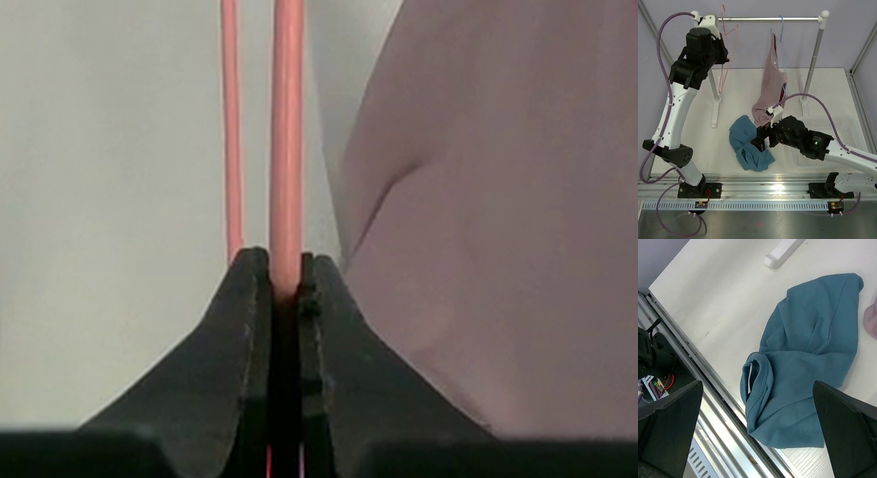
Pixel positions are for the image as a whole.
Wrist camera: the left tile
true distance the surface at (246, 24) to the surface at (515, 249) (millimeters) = 284
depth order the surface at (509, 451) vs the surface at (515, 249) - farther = surface at (515, 249)
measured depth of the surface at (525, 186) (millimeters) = 495
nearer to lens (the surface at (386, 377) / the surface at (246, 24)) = surface at (386, 377)
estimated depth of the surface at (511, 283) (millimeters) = 536
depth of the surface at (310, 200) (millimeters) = 640
